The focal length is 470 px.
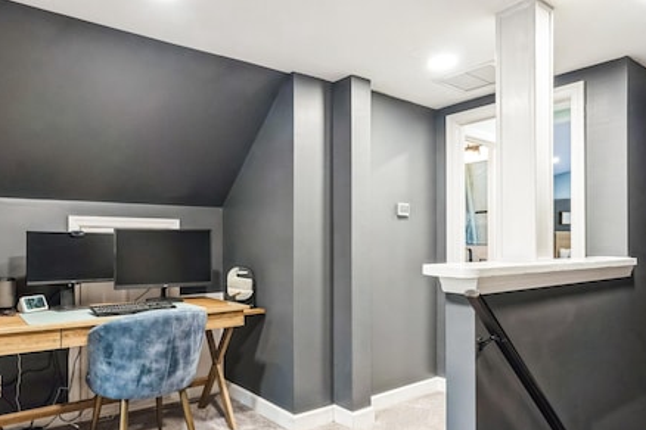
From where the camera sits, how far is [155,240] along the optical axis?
3049 mm

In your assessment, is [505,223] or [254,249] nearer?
[505,223]

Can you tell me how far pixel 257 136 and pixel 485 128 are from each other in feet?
7.09

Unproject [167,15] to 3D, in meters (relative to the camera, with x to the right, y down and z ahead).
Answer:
(-0.78, -0.99, 2.24)

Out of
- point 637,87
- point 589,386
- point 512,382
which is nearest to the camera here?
point 512,382

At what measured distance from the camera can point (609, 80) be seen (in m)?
3.14

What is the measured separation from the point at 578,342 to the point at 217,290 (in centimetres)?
240

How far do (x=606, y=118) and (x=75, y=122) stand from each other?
3242mm

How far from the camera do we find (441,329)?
4037mm

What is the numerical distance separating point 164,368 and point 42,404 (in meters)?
1.20

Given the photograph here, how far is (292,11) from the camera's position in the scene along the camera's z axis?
2280mm

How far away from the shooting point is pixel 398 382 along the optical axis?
147 inches

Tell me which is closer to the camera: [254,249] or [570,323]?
[570,323]

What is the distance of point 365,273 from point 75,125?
207cm

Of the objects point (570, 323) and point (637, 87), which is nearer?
point (570, 323)

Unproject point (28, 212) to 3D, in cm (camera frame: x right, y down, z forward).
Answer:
(-188, -1, 278)

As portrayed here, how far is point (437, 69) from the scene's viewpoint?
3195 millimetres

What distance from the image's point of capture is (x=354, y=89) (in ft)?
10.6

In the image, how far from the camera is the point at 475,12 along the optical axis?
7.91 feet

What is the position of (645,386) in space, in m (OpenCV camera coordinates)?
(1.99, 1.07, 3.17)

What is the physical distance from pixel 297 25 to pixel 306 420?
240cm

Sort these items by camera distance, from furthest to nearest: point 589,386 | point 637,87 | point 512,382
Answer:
point 637,87
point 589,386
point 512,382

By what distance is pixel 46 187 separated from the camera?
2.79 m
